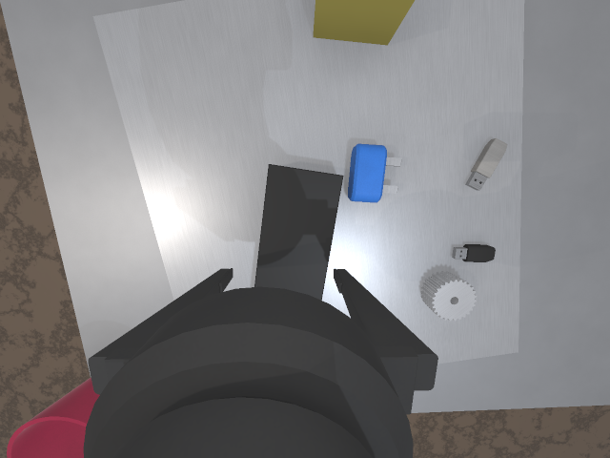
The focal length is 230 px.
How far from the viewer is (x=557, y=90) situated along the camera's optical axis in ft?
0.63

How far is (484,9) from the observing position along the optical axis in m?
0.18

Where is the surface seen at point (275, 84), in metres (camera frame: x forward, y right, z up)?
(0.186, -0.024, 0.117)

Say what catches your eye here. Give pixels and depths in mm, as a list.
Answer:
- box (297,229): 176 mm
- plug (370,173): 177 mm
- gear (448,296): 200 mm

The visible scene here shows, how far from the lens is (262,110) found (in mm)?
190

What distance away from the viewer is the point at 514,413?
1.13 metres

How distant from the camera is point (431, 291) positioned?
204mm

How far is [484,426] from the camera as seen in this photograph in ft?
3.75

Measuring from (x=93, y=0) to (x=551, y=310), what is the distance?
1.583ft

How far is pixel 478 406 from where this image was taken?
9.79 inches

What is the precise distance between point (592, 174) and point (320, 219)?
24.8 centimetres

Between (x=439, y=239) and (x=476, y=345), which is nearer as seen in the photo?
(x=439, y=239)

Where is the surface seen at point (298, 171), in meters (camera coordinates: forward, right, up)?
(0.168, -0.005, 0.042)

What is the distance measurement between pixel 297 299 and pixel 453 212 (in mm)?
203

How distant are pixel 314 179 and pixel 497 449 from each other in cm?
181.3

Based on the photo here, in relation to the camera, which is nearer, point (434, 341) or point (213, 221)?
point (213, 221)

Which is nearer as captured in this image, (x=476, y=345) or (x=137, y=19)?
(x=137, y=19)

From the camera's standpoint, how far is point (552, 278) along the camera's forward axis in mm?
222
